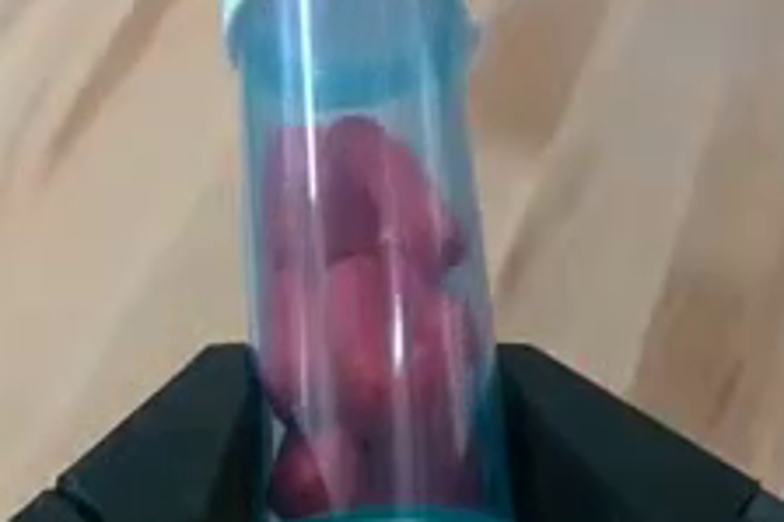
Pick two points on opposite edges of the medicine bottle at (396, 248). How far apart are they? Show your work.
True size ≈ 2.1 cm
Edges: (249, 257), (480, 244)
Size in pixels = √((480 − 249)² + (257 − 244)²) = 231 px
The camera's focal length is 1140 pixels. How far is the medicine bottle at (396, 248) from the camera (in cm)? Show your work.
Depth = focal length × true size / size in pixels = 1140 × 2.1 / 231 = 10.4 cm
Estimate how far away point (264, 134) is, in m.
0.112
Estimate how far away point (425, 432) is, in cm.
9.1
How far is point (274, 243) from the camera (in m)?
0.105
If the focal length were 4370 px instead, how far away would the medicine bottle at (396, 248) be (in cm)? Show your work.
Depth = focal length × true size / size in pixels = 4370 × 2.1 / 231 = 39.7 cm
